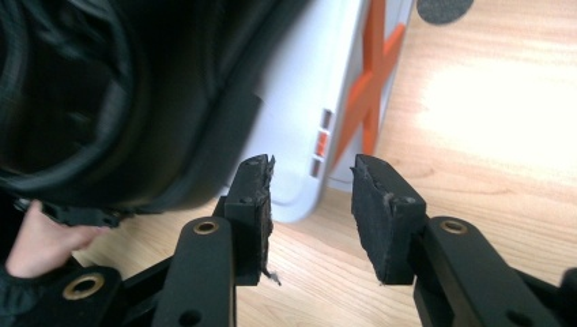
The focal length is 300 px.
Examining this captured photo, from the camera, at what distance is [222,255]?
0.062 m

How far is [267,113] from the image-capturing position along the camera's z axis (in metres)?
0.175

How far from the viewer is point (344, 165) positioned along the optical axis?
0.324 m

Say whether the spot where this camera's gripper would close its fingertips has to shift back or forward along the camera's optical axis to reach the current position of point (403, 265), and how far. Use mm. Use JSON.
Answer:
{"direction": "back", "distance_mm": 34}

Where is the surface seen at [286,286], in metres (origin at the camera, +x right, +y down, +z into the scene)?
(-0.002, 0.155, 0.369)

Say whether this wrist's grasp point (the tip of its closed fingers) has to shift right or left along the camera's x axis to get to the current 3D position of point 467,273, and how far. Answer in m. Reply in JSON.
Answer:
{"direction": "right", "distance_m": 0.025}

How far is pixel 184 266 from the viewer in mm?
59

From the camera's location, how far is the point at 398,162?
30.9cm

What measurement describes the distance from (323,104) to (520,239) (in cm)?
23.9

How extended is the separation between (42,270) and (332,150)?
39.7 cm

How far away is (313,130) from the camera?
16.1 centimetres

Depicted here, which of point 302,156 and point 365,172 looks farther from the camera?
point 302,156

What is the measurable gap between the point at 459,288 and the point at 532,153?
0.275 metres

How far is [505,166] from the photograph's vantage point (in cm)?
26.6

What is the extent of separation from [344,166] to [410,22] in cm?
16.0

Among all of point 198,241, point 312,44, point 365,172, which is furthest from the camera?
point 312,44

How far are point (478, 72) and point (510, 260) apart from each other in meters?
0.174

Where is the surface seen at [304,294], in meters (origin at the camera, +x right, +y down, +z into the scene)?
(0.020, 0.160, 0.359)

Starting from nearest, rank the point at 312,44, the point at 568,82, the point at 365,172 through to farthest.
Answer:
the point at 365,172 < the point at 312,44 < the point at 568,82

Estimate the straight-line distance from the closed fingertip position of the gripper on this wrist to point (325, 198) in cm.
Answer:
23.7

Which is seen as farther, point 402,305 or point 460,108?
point 402,305

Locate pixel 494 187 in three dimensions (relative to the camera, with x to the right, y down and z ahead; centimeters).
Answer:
(19.1, 2.2, 27.1)

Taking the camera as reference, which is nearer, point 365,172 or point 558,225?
point 365,172

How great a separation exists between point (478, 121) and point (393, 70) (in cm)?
9.4

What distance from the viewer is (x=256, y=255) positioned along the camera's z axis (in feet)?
0.257

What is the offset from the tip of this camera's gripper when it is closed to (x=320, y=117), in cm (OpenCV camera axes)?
(0.9, -3.1, 4.7)

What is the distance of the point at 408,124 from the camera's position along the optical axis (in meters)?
0.303
